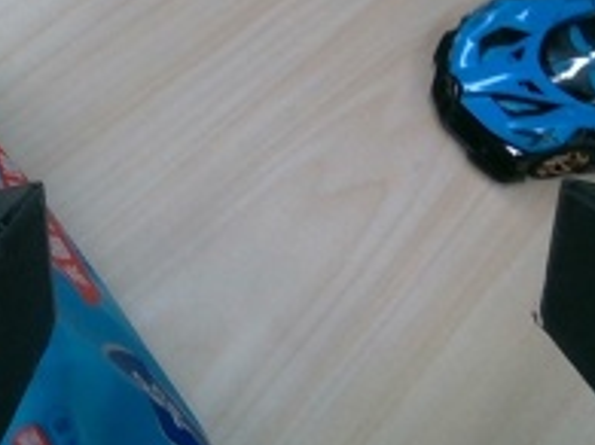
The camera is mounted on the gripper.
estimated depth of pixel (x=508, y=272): 22.5 cm.
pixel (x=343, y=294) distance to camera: 21.4 cm.
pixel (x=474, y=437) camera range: 20.2 cm.
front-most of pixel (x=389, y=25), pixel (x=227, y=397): Pixel (x=227, y=397).
